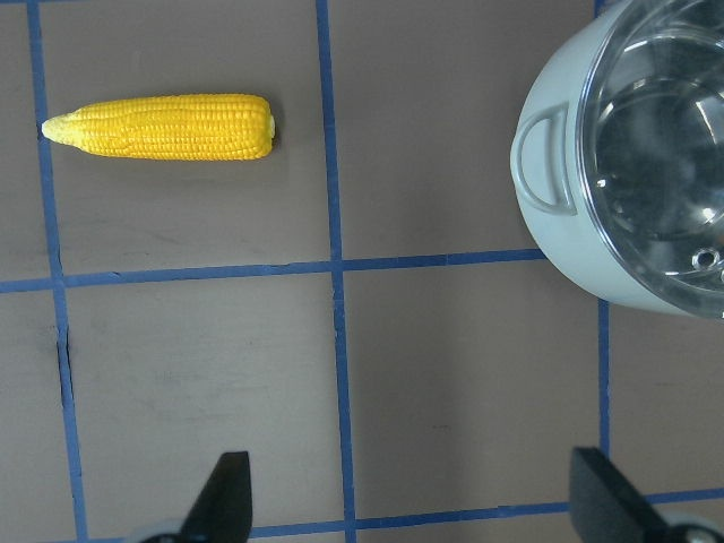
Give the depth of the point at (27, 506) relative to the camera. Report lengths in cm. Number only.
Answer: 46.1
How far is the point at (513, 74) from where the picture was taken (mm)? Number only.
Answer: 455
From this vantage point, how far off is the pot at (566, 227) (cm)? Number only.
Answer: 37.0
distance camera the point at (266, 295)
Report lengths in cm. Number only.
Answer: 45.8
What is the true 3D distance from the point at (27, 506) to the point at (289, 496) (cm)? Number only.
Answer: 23.1
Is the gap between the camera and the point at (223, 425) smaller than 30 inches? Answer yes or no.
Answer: yes
